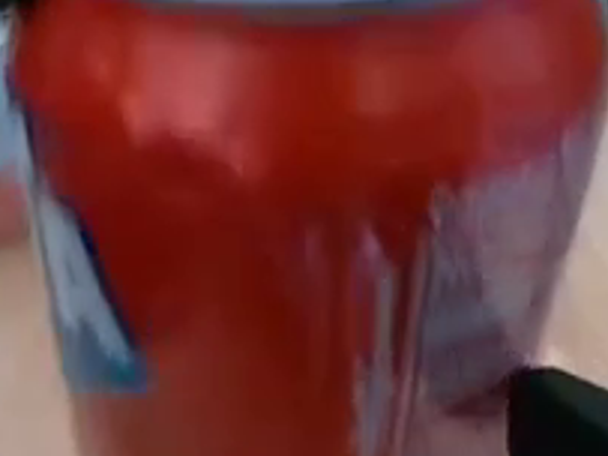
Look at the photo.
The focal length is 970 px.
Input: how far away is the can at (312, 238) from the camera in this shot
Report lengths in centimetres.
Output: 8.6 centimetres.
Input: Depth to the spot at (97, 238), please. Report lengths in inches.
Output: 3.6 inches.
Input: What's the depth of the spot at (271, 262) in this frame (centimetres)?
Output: 8.7 centimetres.
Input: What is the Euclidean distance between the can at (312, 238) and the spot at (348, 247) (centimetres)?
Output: 0.3 centimetres.
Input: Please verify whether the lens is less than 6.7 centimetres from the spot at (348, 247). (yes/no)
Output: No.
